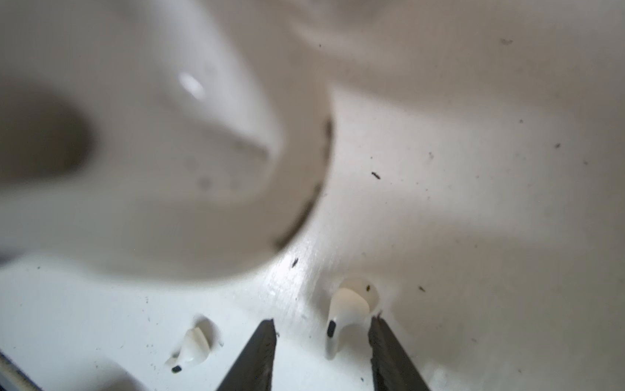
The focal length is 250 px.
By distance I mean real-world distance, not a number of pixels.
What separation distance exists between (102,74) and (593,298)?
256mm

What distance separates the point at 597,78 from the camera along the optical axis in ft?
0.281

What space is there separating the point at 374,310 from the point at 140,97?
162 millimetres

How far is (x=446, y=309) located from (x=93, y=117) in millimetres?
211

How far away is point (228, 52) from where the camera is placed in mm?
126

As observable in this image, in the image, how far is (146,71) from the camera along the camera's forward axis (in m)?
0.141

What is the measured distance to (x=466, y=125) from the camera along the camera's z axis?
3.87 inches

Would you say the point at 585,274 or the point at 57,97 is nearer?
the point at 585,274

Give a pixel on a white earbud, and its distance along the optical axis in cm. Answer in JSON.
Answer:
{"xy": [345, 310], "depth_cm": 10.5}

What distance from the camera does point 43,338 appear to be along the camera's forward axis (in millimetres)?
172

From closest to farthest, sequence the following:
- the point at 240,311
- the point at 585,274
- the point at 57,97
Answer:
the point at 585,274, the point at 240,311, the point at 57,97

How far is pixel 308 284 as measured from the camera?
0.120m

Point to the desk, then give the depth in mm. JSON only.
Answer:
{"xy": [497, 206], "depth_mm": 96}

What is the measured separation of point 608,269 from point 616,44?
0.250ft

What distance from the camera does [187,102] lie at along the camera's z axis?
0.439ft

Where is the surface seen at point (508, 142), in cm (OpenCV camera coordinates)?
(7.7, -1.9, 9.4)

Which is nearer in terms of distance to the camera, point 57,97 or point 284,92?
point 284,92

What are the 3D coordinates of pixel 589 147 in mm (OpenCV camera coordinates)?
(102, -17, 87)

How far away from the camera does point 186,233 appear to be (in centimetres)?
13.8
